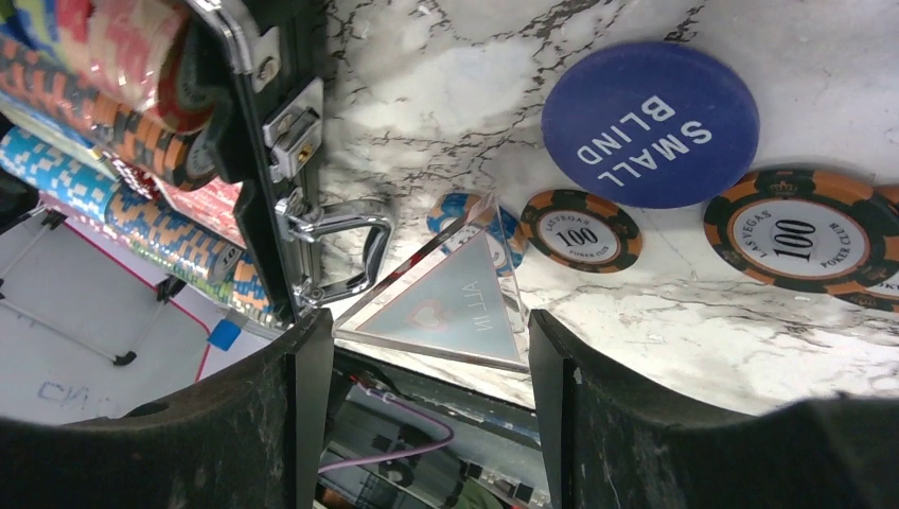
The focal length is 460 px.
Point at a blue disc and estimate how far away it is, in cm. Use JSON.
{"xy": [650, 111], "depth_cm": 10.0}
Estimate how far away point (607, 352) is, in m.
0.222
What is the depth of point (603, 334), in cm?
20.8
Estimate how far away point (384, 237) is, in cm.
20.7
